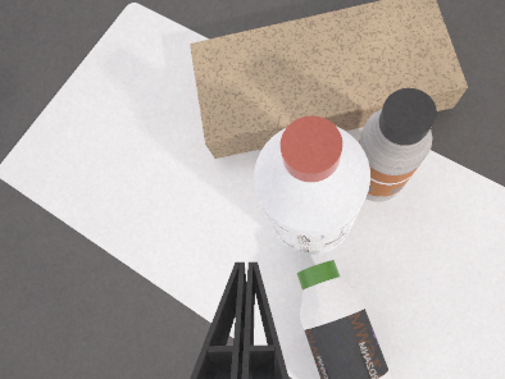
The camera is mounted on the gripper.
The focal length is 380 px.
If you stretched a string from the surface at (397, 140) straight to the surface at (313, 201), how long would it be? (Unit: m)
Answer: 0.06
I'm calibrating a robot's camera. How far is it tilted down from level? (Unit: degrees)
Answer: 70
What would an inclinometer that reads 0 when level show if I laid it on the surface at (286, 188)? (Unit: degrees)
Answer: 53
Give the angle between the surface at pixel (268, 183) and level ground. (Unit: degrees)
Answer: 53
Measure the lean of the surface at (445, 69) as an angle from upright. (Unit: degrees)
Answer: 90
